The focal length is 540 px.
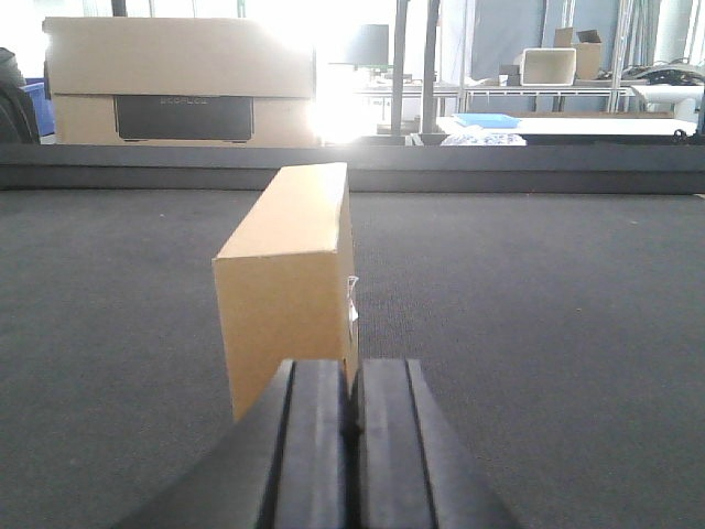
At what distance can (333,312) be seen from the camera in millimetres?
245

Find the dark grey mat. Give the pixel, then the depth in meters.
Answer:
(551, 309), 0.526 meters

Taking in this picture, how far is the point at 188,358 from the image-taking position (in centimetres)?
44.6

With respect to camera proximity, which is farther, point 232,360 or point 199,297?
point 199,297

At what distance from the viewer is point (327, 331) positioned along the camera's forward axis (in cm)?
24.8

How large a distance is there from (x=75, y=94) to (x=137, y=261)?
46.7 cm

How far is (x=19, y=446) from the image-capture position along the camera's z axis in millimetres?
349

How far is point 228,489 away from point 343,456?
0.062 ft

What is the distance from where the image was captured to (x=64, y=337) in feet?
1.577

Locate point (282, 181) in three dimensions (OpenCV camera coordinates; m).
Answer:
(-0.041, -0.045, 0.397)

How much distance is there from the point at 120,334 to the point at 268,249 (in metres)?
0.300

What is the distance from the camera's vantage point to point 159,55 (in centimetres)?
93.7

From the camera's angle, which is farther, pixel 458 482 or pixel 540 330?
pixel 540 330

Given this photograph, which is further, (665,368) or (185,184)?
(185,184)

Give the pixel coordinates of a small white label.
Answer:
[353,309]

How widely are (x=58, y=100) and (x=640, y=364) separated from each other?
0.957m

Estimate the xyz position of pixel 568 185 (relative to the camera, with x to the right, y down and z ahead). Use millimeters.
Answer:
(405, -102, 974)

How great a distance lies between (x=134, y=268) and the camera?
63.0cm

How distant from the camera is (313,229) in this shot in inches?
10.71
